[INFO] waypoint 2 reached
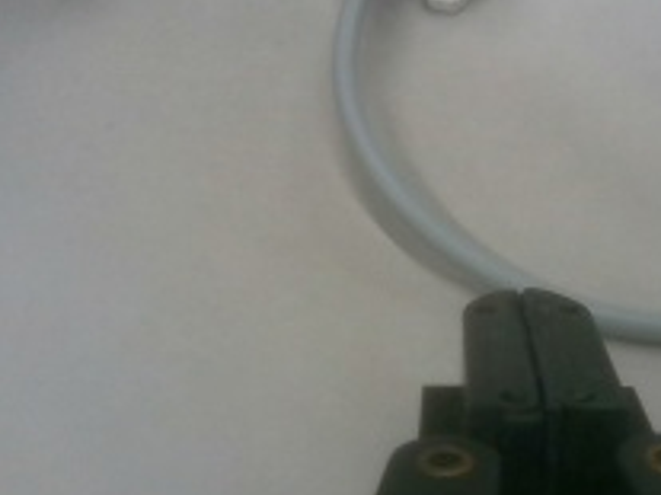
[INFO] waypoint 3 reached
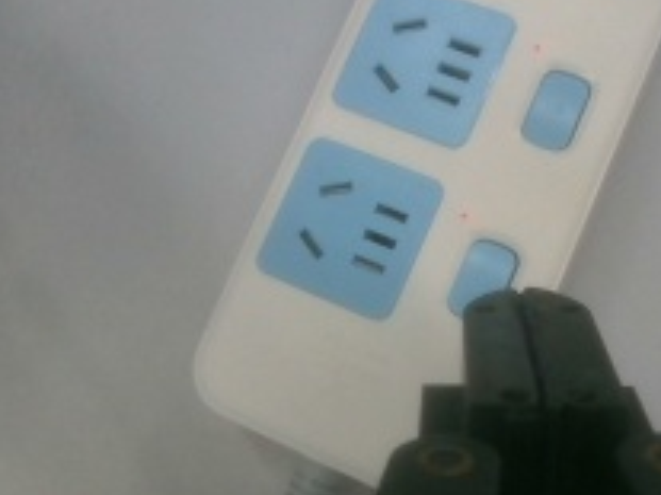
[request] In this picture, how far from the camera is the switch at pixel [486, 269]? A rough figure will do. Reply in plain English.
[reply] The camera sees the switch at pixel [486, 269] at a depth of 15 centimeters.
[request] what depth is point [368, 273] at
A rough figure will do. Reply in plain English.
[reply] Looking through the camera, point [368, 273] is about 16 centimeters away.
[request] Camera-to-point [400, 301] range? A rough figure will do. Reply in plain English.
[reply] The range from the camera to point [400, 301] is 15 centimeters.
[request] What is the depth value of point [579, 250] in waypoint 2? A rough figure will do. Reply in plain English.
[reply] From where the picture was taken, point [579, 250] in waypoint 2 is about 17 centimeters away.
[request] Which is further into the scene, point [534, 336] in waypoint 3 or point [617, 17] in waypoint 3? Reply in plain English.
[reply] Between point [617, 17] in waypoint 3 and point [534, 336] in waypoint 3, the one that lies farther from the camera is point [617, 17] in waypoint 3.
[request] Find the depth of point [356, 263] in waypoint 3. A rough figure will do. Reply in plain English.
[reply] Measured from the camera, point [356, 263] in waypoint 3 is 16 centimeters away.
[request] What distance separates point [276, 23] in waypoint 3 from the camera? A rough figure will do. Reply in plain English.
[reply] Judging by eye, point [276, 23] in waypoint 3 is 21 centimeters from the camera.
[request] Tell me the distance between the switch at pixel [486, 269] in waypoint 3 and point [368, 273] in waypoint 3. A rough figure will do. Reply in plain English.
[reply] The straight-line distance between the switch at pixel [486, 269] in waypoint 3 and point [368, 273] in waypoint 3 is 3 centimeters.
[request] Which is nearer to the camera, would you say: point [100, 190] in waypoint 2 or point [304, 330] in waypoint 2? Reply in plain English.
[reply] Of point [100, 190] in waypoint 2 and point [304, 330] in waypoint 2, the lower depth value goes to point [304, 330] in waypoint 2.
